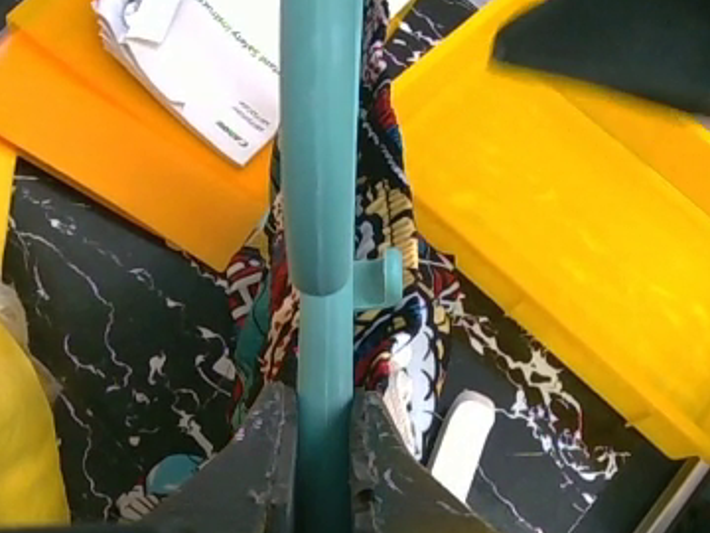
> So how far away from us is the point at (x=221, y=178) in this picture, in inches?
Approximately 23.5 inches.
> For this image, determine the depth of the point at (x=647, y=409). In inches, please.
That's 21.7 inches.
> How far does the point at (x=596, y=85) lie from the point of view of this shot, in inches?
It's 9.2 inches away.
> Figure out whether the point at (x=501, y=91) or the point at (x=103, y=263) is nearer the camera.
The point at (x=103, y=263).
